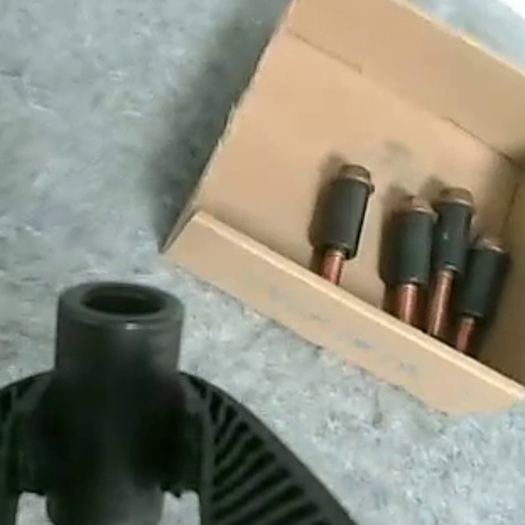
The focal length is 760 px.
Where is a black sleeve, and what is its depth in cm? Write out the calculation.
Pixel: (113, 400)
Edge pixels: (29, 412), (198, 412)
Size in the image = 198 − 29 = 169 px
Real size ≈ 2.5 cm
Distance = focal length × real size ÷ size in the image = 760 × 2.5 ÷ 169 = 11.2 cm
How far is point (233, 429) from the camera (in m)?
0.110
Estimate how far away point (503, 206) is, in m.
0.390
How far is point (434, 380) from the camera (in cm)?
31.7
